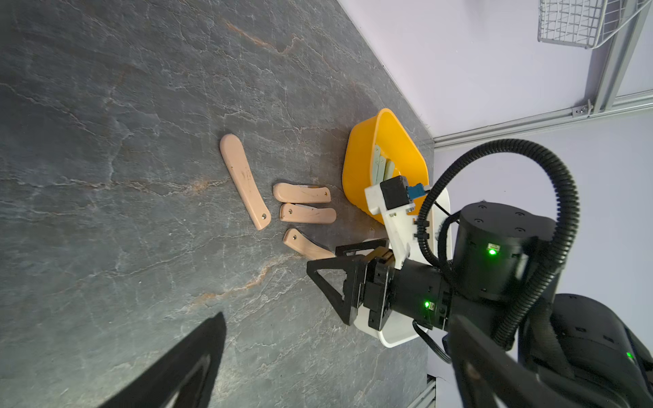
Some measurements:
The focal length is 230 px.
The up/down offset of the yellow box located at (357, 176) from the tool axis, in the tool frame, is 3.8 cm down.
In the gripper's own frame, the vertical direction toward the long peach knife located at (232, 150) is up.
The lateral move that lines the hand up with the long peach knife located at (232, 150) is 9.9 cm to the left.
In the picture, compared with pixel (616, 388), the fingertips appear higher.
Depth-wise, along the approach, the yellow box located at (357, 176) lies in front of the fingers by 26.6 cm.
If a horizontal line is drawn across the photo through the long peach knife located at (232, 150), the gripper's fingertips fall below it.
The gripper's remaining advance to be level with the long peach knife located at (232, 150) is 16.9 cm.
